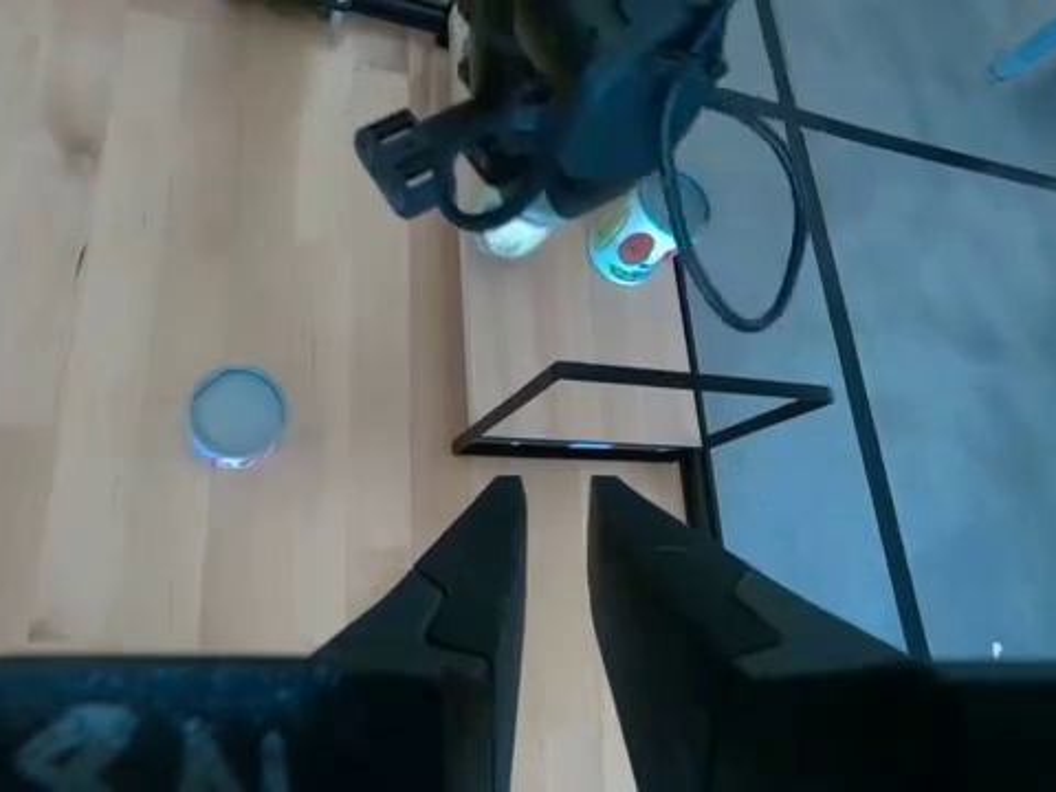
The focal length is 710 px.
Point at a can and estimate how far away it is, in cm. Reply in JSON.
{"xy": [238, 414], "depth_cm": 47.7}
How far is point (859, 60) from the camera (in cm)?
254.9
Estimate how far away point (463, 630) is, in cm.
6.1
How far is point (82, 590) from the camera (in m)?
0.43
